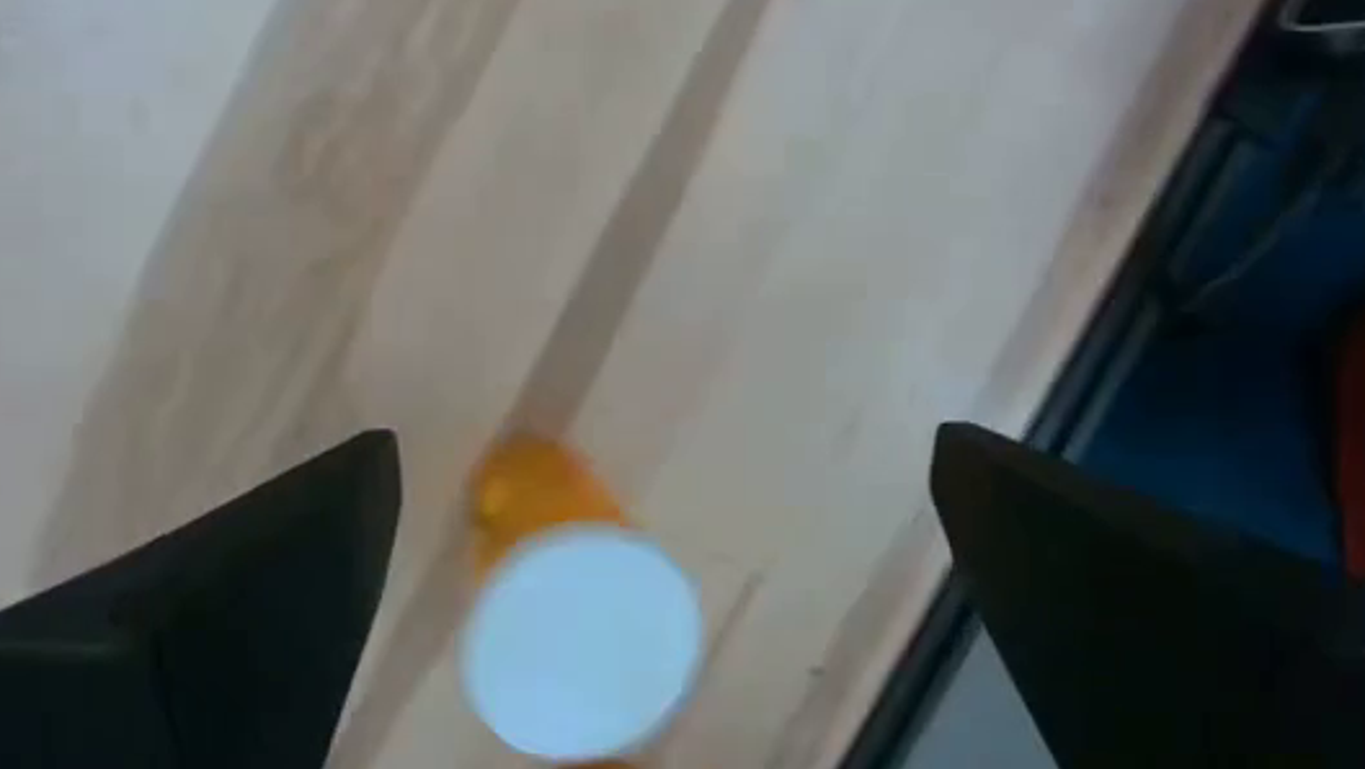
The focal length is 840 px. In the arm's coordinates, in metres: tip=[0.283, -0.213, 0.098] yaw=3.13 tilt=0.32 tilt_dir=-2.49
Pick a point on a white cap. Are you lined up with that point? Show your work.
White cap: at (579, 636)
Where the gripper would land: (526, 333)
Gap right in the image ~ -0.001 m
Gap up in the image ~ -0.046 m
Image right, in the arm's axes = (cos(yaw), sin(yaw)) = (cos(3.13), sin(3.13)) = (-1.000, 0.012)
Image up, in the arm's axes = (-sin(yaw), cos(yaw)) = (-0.012, -1.000)
Move = gap right * image right + gap up * image up = -0.001 * (-1.000, 0.012) + (-0.046) * (-0.012, -1.000) = (0.002, 0.046) m
Goal = tip + move = (0.283, -0.213) + (0.002, 0.046) = (0.285, -0.167) m
Distance to move = sqrt(0.002**2 + 0.046**2) = 0.046 m
Lined up (within 0.02 m)? 0.046 >= 0.02, so no
